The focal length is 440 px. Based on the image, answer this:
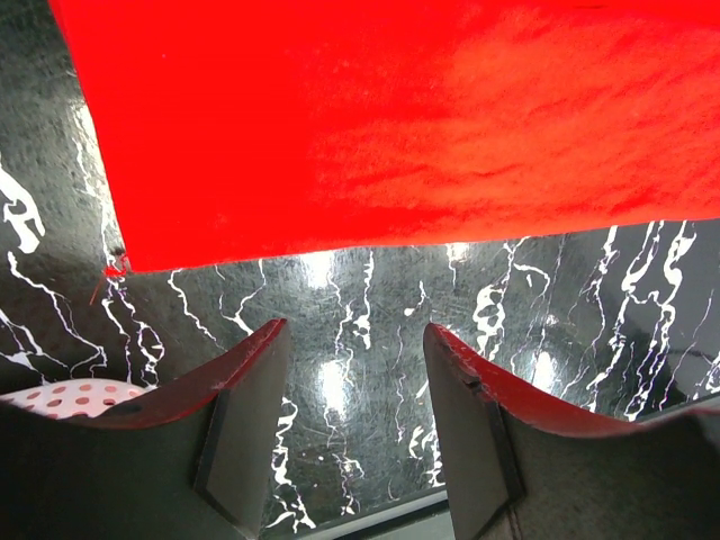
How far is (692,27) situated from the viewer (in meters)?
0.24

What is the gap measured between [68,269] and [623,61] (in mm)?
308

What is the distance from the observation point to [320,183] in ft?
0.72

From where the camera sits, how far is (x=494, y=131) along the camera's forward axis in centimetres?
23.6

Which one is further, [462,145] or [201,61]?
[462,145]

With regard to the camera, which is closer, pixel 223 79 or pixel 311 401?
pixel 223 79

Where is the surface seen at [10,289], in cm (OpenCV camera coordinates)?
(-16.4, 0.7, 20.3)

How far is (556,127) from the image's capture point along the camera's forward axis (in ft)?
0.81

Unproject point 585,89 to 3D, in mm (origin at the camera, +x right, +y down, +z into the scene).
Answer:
(124, -102, 240)

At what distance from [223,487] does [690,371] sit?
50.1 cm

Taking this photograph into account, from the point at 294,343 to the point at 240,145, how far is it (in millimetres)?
122

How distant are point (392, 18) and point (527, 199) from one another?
129 millimetres

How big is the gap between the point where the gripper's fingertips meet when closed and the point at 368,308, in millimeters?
123

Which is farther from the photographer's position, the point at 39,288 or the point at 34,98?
the point at 39,288

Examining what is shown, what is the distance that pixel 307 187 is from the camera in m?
0.22

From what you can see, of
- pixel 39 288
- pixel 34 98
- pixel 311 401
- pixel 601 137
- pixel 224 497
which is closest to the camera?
pixel 224 497

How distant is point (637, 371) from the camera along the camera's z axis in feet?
1.32

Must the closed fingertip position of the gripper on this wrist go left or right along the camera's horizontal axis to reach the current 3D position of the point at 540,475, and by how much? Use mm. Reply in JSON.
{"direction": "right", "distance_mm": 25}

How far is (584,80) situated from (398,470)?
12.16 inches

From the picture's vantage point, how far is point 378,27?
195mm

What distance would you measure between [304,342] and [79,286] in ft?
0.40

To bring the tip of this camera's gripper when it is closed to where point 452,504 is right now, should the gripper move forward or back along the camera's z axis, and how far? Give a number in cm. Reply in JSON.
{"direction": "back", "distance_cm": 4.2}

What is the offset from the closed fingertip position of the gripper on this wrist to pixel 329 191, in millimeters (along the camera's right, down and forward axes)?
(-15, -61, 75)

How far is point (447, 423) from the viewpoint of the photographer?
0.376ft

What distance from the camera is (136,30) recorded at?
6.69 inches

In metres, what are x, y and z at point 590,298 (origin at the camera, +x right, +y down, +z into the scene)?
(0.174, 0.019, 0.333)

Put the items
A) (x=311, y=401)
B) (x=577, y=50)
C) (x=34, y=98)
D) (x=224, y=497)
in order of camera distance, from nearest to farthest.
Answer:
(x=224, y=497)
(x=34, y=98)
(x=577, y=50)
(x=311, y=401)
